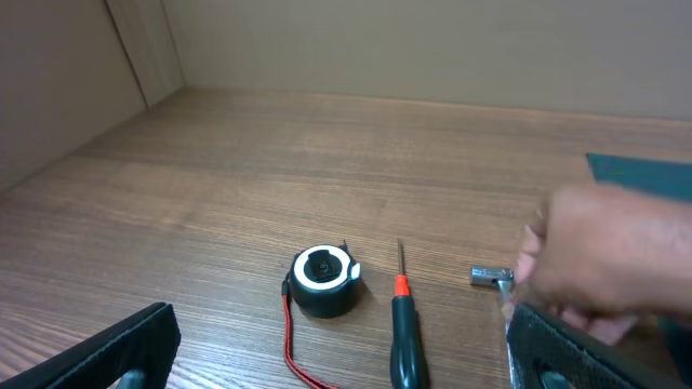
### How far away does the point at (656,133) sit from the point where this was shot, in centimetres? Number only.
48.2

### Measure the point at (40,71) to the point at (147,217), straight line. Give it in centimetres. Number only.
28.7

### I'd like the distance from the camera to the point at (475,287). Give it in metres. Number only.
0.292

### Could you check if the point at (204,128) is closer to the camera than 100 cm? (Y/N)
Y.

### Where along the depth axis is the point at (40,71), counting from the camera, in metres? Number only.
0.470

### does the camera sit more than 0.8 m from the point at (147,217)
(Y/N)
N.

